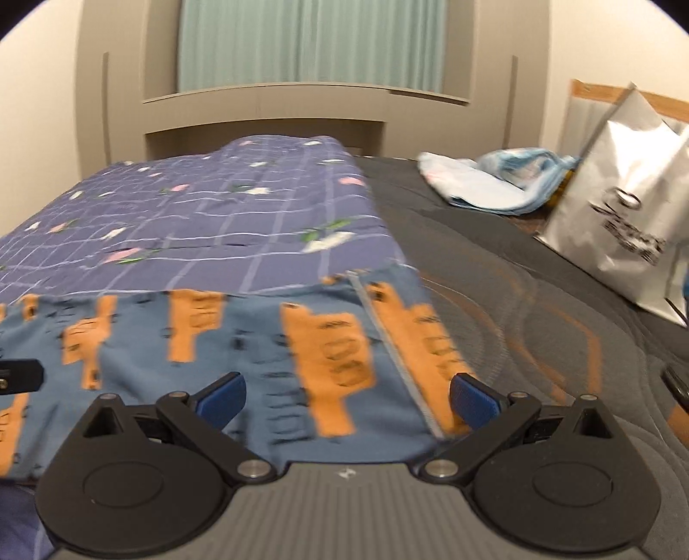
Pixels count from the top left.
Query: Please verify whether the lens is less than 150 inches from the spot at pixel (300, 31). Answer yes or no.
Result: Yes.
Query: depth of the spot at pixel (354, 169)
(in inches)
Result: 23 inches.
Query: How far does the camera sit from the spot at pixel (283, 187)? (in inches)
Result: 22 inches.
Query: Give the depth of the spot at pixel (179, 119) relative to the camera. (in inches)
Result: 54 inches.
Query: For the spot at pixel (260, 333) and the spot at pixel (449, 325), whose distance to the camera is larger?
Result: The spot at pixel (449, 325).
